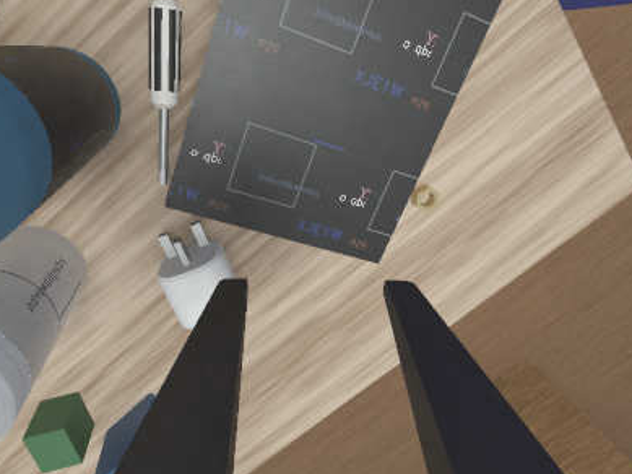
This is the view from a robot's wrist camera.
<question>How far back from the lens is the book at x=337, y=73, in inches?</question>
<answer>approx. 9.5 inches</answer>
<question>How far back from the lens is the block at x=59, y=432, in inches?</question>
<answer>approx. 11.2 inches</answer>
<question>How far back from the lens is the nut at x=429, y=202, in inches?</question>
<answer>approx. 12.1 inches</answer>
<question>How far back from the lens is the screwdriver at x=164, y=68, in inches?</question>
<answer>approx. 8.8 inches</answer>
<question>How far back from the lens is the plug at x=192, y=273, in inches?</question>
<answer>approx. 9.8 inches</answer>
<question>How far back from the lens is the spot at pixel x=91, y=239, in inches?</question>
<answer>approx. 10.6 inches</answer>
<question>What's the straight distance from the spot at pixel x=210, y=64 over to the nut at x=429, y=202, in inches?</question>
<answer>approx. 6.9 inches</answer>
